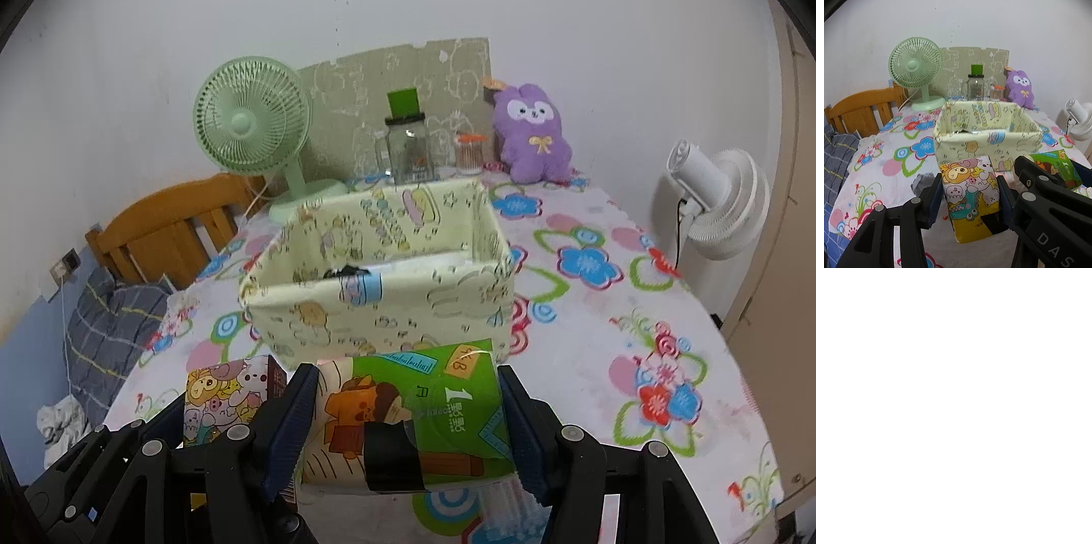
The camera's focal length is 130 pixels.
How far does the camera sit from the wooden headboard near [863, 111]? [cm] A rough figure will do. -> roughly 70 cm
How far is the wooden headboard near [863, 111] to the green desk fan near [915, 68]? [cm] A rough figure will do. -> roughly 60 cm
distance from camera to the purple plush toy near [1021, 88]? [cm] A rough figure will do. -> roughly 52 cm
